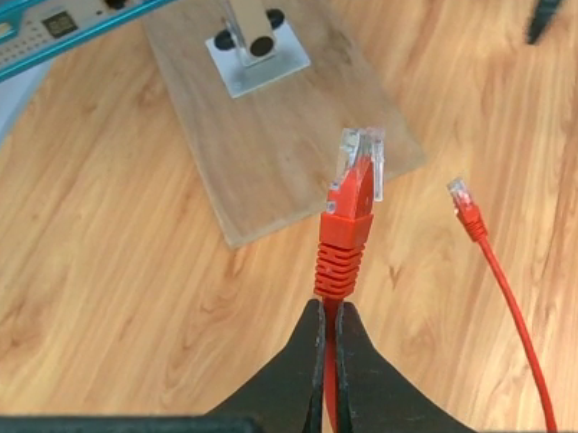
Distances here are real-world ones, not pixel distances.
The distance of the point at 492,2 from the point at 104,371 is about 0.597 metres.
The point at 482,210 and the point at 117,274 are 0.378 metres apart.
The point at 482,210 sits 0.545 metres from the camera.
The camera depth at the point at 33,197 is 0.661 metres.
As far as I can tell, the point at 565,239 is 0.515 metres from the camera.
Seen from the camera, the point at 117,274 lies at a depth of 0.594 metres.
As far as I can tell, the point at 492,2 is 0.666 metres from the camera.
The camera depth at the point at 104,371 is 0.547 metres.
